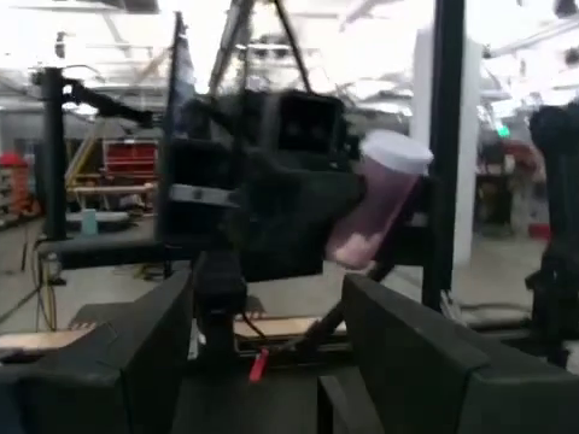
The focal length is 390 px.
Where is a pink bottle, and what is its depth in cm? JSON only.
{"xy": [397, 157], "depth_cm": 15.9}
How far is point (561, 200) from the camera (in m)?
0.65
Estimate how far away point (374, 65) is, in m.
4.41
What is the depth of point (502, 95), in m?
4.53
